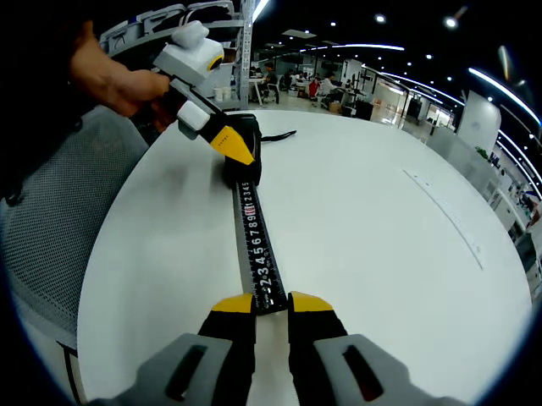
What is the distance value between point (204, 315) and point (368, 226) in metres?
0.200

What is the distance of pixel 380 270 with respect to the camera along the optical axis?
15.3 cm

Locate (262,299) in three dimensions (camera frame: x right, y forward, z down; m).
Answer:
(-0.007, 0.108, 0.059)

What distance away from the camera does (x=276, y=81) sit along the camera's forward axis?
392.7 cm

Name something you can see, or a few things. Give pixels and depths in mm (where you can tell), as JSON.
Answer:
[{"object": "case", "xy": [251, 127], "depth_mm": 204}, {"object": "grey mesh chair", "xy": [51, 220]}, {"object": "blade", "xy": [252, 241], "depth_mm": 152}]

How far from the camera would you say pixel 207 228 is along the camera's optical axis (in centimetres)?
17.9

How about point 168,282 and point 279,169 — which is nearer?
point 168,282

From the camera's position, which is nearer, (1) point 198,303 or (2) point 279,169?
(1) point 198,303

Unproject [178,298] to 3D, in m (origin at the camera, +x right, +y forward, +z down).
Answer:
(-0.080, 0.121, 0.075)

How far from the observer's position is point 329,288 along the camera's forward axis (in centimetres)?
14.0

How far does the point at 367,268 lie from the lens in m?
0.155

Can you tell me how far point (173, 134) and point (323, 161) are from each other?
375 mm

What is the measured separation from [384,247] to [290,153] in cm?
22.6

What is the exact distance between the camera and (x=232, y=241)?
0.171 meters

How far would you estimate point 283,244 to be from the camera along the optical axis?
17.2 centimetres

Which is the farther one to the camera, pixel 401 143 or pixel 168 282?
pixel 401 143

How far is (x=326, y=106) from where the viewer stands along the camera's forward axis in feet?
13.118

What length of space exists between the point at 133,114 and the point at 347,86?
17.470 feet
